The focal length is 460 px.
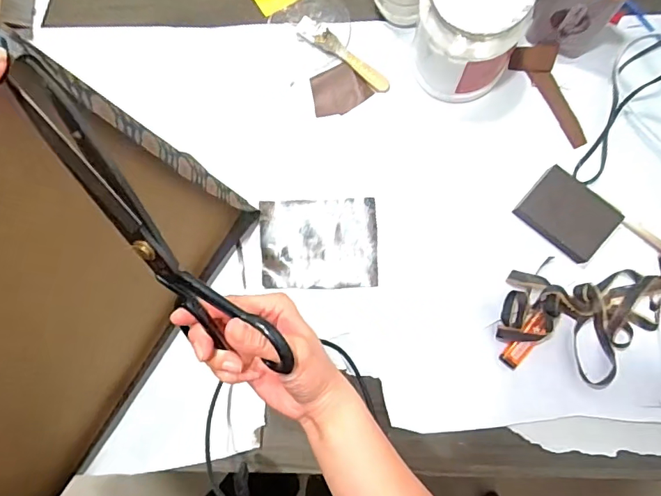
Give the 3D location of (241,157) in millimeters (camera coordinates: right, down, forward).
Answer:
(-110, -112, 575)

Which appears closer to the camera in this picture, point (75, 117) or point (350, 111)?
point (75, 117)

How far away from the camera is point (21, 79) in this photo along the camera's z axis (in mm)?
240

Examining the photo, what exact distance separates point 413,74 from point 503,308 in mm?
305

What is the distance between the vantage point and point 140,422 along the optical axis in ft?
1.92

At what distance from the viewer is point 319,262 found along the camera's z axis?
22.02 inches

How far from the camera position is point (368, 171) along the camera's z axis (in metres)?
0.56

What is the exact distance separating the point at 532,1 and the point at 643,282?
0.33 m

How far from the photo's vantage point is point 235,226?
1.849 feet

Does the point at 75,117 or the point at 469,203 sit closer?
the point at 75,117

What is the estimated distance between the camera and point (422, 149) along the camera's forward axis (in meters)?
0.55

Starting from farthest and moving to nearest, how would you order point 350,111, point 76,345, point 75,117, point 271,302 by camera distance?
point 350,111, point 76,345, point 271,302, point 75,117

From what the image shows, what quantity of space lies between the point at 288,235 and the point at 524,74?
0.35 metres

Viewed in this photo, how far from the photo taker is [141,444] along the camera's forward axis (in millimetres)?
577

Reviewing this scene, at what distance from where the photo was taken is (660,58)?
53.6cm

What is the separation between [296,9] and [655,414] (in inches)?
25.46

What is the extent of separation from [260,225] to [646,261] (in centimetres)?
45.3

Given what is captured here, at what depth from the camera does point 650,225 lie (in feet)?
1.74

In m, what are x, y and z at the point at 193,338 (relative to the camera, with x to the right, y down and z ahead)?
(-0.099, 0.065, 0.335)

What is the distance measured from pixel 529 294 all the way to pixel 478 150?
0.18 meters

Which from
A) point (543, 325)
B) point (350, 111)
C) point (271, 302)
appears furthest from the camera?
point (350, 111)

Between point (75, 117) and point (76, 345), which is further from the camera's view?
point (76, 345)

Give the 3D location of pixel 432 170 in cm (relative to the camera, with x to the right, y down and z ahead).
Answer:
(12.2, -9.4, 55.0)
